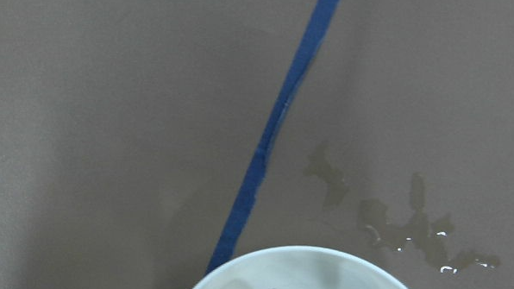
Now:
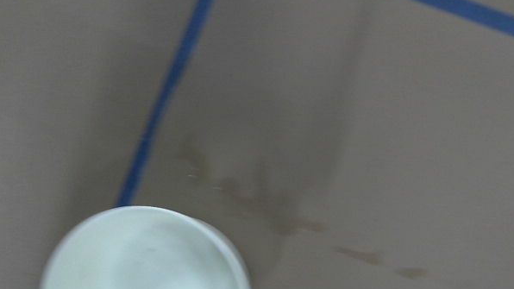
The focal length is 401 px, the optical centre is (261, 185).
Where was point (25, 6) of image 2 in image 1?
out of view
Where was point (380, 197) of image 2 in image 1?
out of view
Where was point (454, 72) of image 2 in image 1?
out of view
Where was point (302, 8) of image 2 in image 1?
out of view
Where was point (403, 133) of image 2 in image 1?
out of view
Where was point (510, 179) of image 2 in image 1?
out of view
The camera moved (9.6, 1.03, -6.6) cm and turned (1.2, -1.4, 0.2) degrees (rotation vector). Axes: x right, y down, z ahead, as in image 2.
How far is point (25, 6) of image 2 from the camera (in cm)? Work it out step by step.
In image 1: out of view, so can't triangulate
Depth by eye ≈ 27.2 cm
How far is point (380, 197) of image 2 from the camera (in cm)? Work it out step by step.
In image 1: out of view, so can't triangulate
Depth by eye ≈ 24.7 cm
